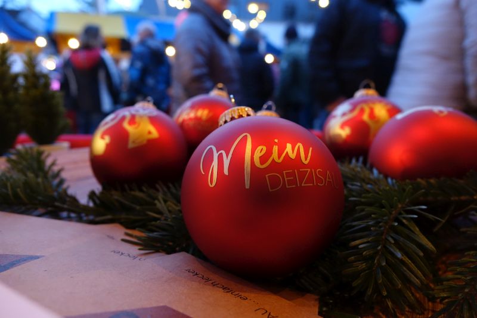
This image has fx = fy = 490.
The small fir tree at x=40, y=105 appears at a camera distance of 83 centimetres.
